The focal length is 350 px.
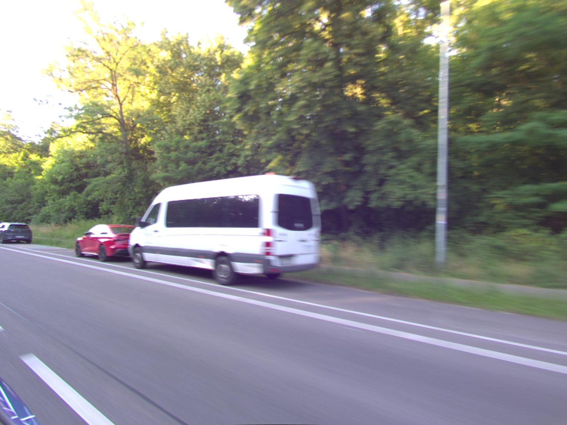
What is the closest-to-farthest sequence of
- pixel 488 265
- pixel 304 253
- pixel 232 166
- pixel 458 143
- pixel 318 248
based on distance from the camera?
1. pixel 304 253
2. pixel 318 248
3. pixel 488 265
4. pixel 458 143
5. pixel 232 166

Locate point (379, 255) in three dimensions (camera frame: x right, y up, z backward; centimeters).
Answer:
(339, -146, -1251)

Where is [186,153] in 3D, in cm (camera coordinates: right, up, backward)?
(-655, 391, -2391)

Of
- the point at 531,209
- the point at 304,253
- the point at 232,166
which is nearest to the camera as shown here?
the point at 304,253

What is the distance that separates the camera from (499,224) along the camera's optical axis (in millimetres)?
12091

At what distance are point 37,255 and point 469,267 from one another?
17.7m

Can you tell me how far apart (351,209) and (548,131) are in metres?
6.35

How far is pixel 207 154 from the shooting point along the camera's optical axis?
24.0 meters

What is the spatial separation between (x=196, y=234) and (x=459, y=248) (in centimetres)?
859

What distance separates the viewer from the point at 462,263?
1062 centimetres

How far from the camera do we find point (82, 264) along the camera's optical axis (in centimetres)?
1250

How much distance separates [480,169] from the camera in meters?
13.5

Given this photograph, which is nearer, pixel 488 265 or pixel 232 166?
pixel 488 265

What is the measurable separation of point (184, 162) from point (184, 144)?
121 centimetres

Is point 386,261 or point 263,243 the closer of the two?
point 263,243

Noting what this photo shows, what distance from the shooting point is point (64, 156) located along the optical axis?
38079mm

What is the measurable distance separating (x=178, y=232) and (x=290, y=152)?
275 inches

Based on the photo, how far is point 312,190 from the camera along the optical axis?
29.3ft

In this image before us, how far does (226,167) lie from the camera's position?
78.9ft

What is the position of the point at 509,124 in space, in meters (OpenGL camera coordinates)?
(7.34, 2.80, -11.59)

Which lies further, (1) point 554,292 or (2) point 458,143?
(2) point 458,143

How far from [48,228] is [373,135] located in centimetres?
3478

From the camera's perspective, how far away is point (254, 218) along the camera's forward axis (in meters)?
7.75
